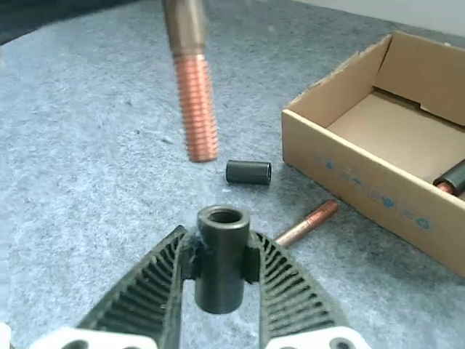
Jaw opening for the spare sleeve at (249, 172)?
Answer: Approx. 0.018 m.
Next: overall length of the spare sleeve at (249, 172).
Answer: Approx. 0.035 m.
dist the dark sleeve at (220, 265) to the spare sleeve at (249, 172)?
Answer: Approx. 0.146 m.
